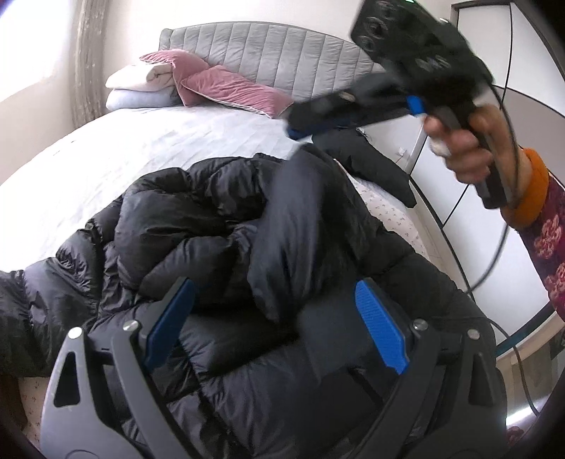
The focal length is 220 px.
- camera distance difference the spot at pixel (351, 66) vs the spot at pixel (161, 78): 23 centimetres
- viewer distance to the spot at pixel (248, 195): 30 centimetres
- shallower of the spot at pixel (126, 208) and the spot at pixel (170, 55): The spot at pixel (126, 208)
